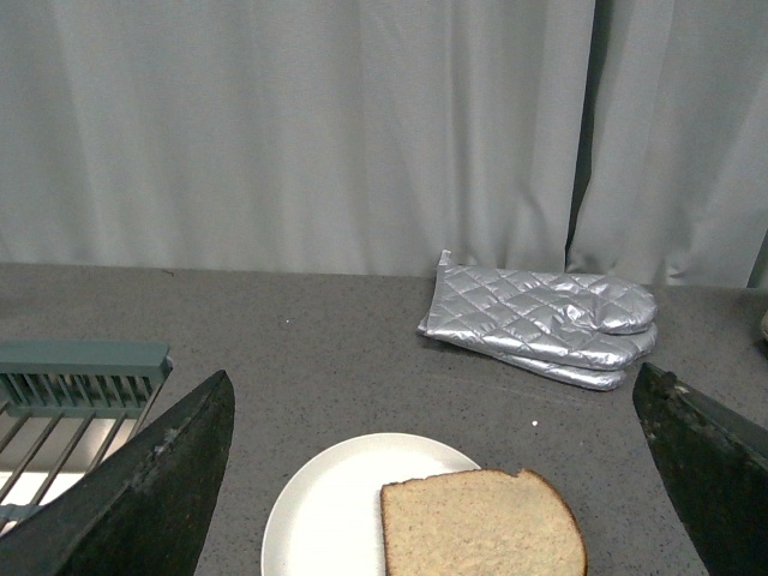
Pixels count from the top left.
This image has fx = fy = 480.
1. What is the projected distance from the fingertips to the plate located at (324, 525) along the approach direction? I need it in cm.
14.9 cm.
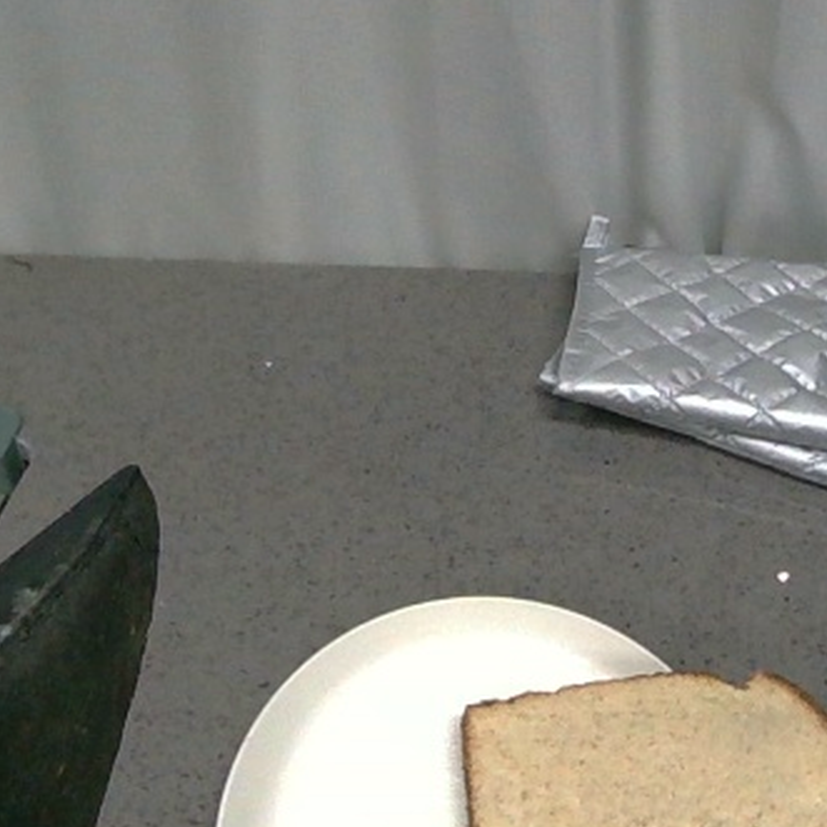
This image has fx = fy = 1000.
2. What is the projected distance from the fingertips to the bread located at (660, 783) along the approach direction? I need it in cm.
13.7 cm.
